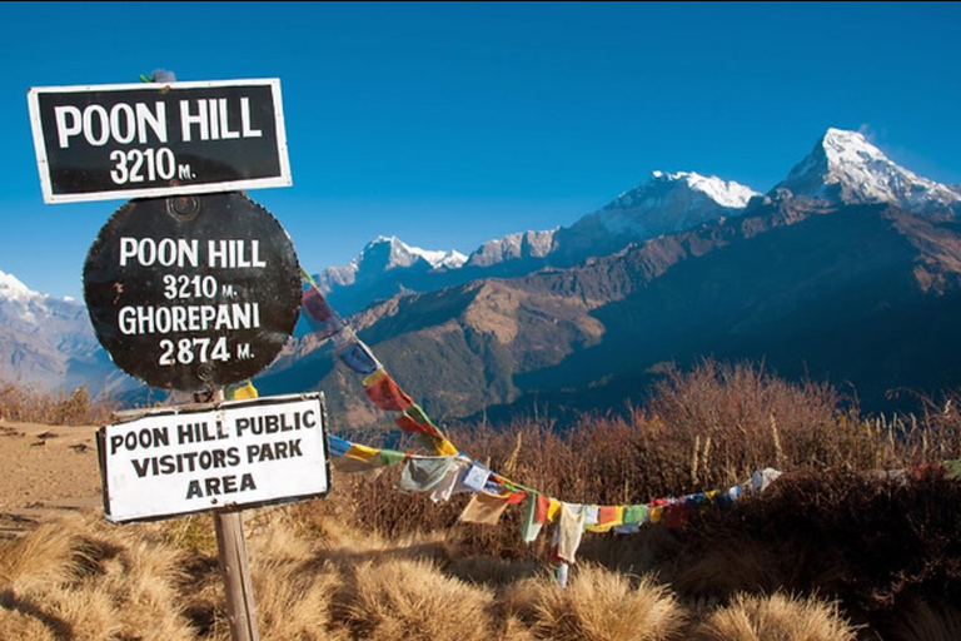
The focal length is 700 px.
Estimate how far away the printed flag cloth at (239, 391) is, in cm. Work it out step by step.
Edges: (224, 395), (257, 389)
Real size ≈ 22.3 cm
Size in the image = sqrt((257 - 224)^2 + (395 - 389)^2) = 34 px
Depth = focal length * real size / size in the image = 700 * 22.3 / 34 = 459.1 cm
